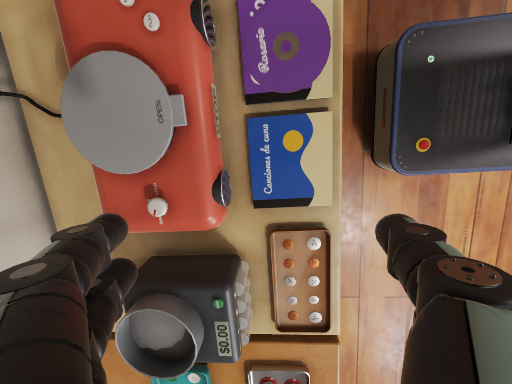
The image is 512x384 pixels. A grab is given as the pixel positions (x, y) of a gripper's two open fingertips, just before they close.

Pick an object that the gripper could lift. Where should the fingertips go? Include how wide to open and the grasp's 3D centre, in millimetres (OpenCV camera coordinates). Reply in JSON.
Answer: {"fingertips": [[151, 190], [171, 218]], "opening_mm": 47, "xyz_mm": [-129, 17, 326]}

